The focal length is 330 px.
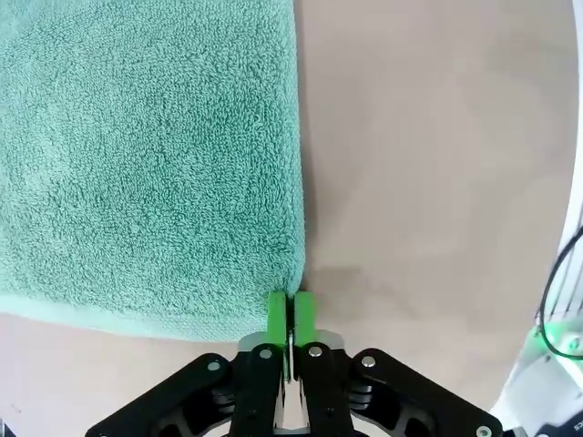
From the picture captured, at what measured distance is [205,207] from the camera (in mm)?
143

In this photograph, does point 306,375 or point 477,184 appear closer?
point 306,375

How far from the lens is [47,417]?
0.245 metres

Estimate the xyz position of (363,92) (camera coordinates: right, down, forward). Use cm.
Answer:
(2.9, -5.2, 12.1)

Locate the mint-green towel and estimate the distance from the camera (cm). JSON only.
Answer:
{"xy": [156, 156], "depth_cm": 13.5}

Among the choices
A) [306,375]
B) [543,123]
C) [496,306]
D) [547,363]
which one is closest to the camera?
[306,375]

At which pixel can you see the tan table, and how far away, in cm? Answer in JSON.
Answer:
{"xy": [438, 182], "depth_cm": 13.2}

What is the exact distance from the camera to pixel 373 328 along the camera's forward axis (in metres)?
0.162

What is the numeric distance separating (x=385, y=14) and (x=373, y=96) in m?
0.035

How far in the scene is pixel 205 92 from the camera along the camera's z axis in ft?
0.407

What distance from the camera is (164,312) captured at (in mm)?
166

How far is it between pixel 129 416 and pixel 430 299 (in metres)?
0.141

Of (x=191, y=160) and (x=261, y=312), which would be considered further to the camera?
(x=261, y=312)

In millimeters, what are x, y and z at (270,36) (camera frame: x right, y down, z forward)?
(-8, -73, 114)

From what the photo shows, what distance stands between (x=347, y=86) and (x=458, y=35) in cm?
5.4

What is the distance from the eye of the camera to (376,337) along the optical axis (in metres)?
0.164

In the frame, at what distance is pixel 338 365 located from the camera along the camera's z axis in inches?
4.02

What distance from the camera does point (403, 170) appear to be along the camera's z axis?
131 mm

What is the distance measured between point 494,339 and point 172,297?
0.184 m
